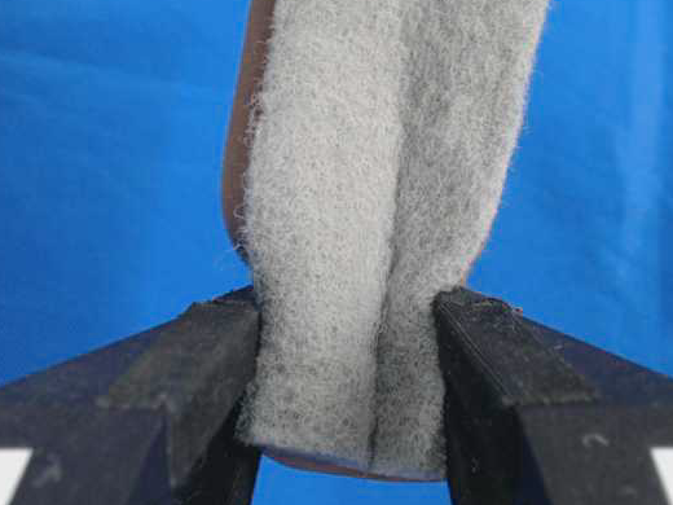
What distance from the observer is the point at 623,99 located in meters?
0.299

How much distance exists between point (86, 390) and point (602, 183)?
234mm

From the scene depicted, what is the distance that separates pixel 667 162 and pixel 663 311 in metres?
0.054

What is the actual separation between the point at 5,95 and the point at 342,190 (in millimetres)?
198

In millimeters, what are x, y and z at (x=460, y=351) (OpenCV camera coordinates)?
(18, 14, 117)

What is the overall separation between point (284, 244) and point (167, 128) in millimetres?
172

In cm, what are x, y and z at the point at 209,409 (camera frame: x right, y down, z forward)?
(-1.5, 1.9, 9.9)

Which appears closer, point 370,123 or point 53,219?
point 370,123

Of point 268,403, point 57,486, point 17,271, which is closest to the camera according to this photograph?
point 57,486

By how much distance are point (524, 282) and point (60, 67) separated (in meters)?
0.178

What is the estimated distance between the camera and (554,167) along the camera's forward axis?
0.955 feet

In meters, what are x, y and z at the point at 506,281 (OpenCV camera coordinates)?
(0.058, 0.010, 0.281)

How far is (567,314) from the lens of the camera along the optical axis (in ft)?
0.915

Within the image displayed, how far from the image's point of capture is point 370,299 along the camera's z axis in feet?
0.436

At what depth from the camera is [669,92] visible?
301 mm

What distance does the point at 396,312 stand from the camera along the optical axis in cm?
13.5

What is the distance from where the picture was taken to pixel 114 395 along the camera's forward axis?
0.095m

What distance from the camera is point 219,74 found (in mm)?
292

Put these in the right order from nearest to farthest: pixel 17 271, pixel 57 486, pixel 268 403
pixel 57 486 < pixel 268 403 < pixel 17 271

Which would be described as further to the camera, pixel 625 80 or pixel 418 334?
pixel 625 80

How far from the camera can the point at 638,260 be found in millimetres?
286

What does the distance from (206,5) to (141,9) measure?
23 mm

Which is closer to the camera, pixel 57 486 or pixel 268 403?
pixel 57 486
